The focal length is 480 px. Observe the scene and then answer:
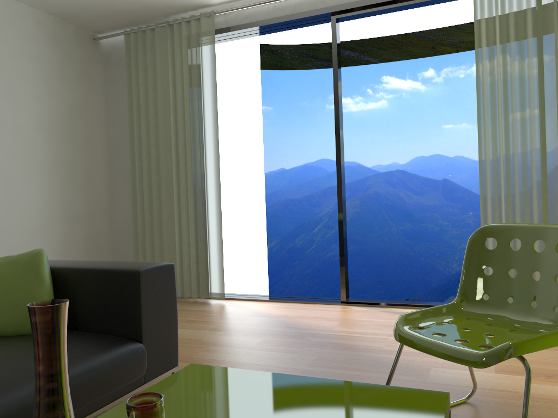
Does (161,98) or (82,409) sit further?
(161,98)

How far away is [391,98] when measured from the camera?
989 cm

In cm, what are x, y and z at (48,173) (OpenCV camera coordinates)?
(-204, -32, 427)

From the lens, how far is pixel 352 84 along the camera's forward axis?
397 inches

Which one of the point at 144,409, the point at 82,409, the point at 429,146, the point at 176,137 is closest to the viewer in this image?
the point at 144,409

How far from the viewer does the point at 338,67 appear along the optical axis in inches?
159

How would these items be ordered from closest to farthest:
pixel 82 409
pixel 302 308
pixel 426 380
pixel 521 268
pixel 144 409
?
pixel 144 409 < pixel 82 409 < pixel 521 268 < pixel 426 380 < pixel 302 308

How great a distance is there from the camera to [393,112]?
32.4 feet

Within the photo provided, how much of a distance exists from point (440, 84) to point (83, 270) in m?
8.94

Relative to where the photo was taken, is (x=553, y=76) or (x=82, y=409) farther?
(x=553, y=76)

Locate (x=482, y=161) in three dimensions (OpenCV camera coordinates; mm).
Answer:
(1469, -340, 3489)

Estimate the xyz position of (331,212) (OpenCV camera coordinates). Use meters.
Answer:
(1.11, 0.07, 10.21)

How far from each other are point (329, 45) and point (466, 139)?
3394 mm

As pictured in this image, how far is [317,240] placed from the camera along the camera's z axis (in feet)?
33.6

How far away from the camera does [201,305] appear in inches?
166

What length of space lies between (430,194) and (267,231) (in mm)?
3387

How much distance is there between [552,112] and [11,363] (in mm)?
3418

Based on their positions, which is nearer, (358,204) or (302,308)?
(302,308)

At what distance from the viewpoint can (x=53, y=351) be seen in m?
0.61

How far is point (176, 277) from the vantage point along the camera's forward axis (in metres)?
4.48

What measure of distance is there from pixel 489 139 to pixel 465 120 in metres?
6.45

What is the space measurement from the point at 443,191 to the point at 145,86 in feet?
22.2

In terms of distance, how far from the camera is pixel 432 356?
103 inches
